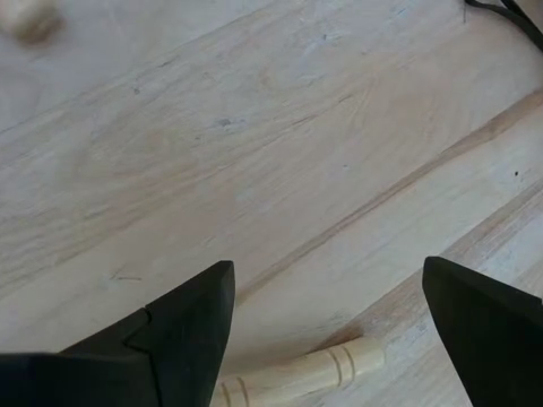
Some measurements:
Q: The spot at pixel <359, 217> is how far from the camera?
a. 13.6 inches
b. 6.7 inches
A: b.
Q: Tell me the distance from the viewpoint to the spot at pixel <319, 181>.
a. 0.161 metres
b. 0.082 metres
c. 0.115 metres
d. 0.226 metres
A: a.
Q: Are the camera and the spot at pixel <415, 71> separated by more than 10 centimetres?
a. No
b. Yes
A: b.
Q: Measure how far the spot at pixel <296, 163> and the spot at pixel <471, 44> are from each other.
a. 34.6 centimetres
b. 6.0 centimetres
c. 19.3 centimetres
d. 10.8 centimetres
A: d.
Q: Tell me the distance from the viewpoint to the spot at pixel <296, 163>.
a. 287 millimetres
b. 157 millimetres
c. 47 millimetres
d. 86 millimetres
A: b.
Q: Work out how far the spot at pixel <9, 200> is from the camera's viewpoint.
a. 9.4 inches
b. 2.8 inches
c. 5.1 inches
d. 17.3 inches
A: c.
